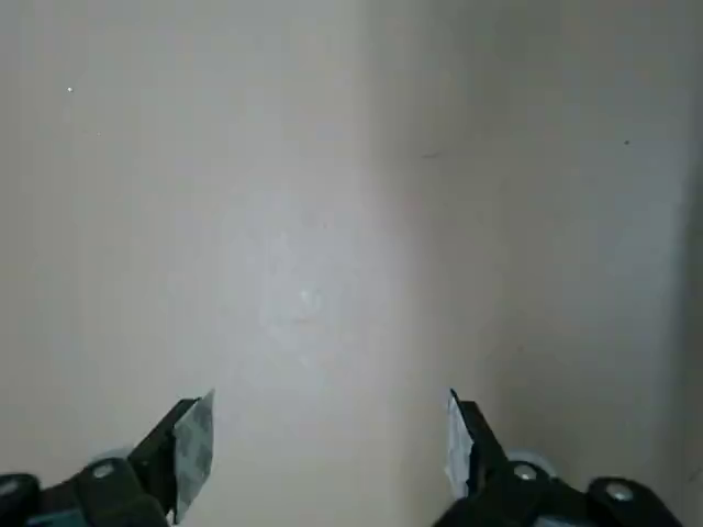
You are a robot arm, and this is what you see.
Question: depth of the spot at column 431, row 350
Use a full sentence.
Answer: Along the camera's viewing axis, the spot at column 431, row 350 is 47.1 cm out.

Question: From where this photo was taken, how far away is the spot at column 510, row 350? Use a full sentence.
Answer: The spot at column 510, row 350 appears at a camera distance of 46.5 cm.

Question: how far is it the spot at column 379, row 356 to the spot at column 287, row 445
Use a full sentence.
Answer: In the real scene, the spot at column 379, row 356 and the spot at column 287, row 445 are separated by 16.2 cm, point to point.

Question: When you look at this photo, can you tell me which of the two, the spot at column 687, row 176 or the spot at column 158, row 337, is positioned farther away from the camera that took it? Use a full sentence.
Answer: Of the spot at column 687, row 176 and the spot at column 158, row 337, the more remote from the camera is the spot at column 158, row 337.

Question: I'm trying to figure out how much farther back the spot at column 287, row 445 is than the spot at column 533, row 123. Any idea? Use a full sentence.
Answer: The spot at column 287, row 445 is farther from the camera than the spot at column 533, row 123 by 10.5 cm.

